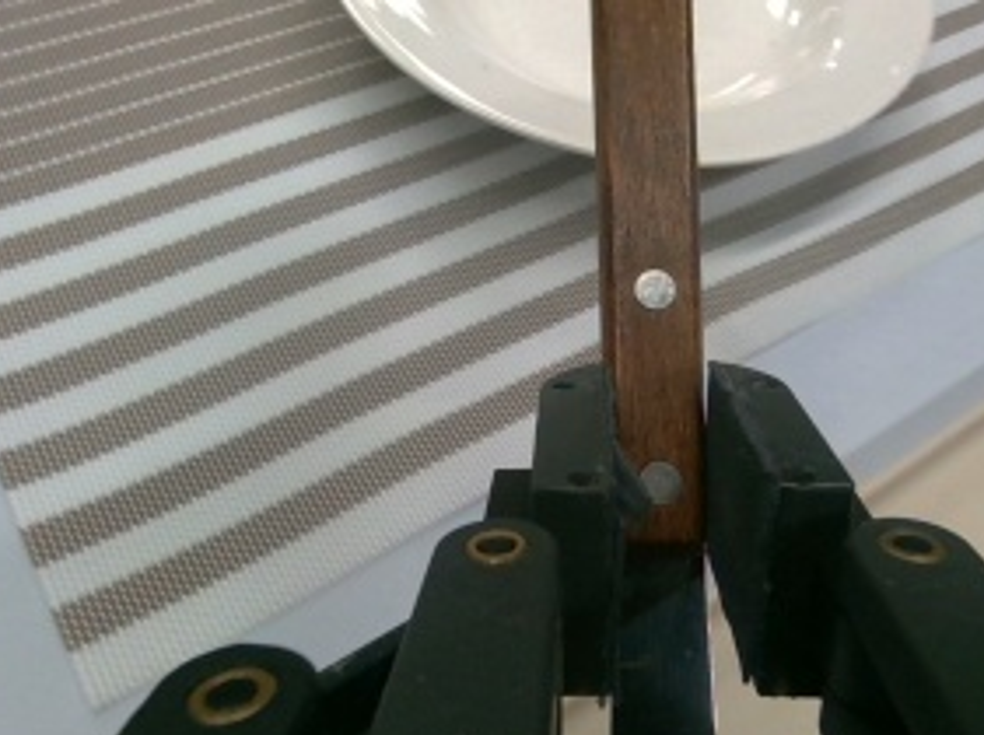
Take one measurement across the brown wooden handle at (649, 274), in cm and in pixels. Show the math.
True span ≈ 1.3 cm
Opposite edges: (599, 276), (697, 273)
Apparent span = √((697 - 599)² + (276 - 273)²) = 98 px
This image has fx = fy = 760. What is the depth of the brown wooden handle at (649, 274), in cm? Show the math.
Depth = focal length × true span / apparent span = 760 × 1.3 / 98 = 10.1 cm
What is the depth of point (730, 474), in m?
0.091
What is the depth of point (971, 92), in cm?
30.1
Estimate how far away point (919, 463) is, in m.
0.215
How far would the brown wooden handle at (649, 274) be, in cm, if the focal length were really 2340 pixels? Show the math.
Depth = focal length × true span / apparent span = 2340 × 1.3 / 98 = 31.0 cm
